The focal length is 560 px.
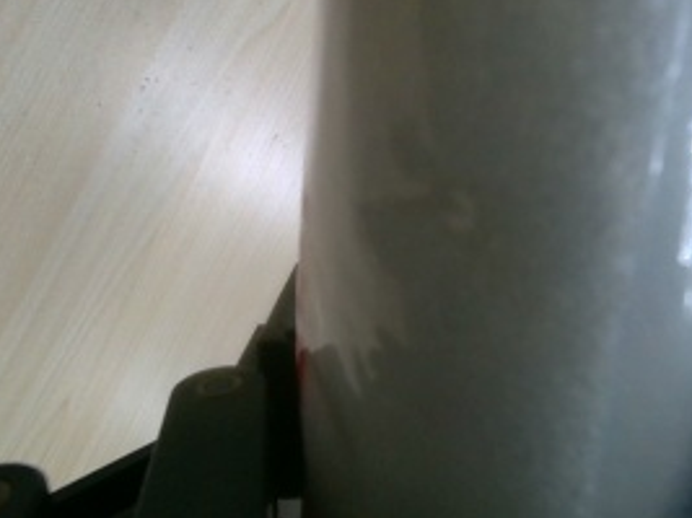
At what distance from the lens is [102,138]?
8.87 inches

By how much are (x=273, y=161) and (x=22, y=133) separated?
0.200 m

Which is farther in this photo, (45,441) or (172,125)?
(45,441)

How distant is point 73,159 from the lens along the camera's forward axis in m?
0.218

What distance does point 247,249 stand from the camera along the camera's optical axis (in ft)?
1.363

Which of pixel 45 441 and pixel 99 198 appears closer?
pixel 99 198

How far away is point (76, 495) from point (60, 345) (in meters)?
0.224

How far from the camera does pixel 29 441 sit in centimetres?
28.3

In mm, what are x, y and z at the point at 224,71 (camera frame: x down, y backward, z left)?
(-91, -278, 58)

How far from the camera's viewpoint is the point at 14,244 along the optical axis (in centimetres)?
21.2

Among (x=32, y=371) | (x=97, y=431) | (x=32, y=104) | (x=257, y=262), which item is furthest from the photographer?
(x=257, y=262)

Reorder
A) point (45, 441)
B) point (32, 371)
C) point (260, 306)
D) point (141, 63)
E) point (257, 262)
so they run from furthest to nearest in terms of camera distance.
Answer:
1. point (260, 306)
2. point (257, 262)
3. point (45, 441)
4. point (32, 371)
5. point (141, 63)

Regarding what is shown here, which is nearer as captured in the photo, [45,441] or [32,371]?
[32,371]

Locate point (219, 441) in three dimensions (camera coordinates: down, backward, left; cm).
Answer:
(2.1, -6.5, 1.4)

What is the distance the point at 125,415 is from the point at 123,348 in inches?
2.62

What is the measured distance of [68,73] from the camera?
197 mm

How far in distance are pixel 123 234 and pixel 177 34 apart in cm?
9.3

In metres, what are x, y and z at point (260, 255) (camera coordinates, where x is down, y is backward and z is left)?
(-0.003, -0.441, 0.064)

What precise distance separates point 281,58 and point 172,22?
100mm

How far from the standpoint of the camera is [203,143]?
0.961 ft

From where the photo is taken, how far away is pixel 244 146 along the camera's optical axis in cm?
33.4

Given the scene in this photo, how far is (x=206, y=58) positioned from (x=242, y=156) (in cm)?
8.4

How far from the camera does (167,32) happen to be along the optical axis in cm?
22.9
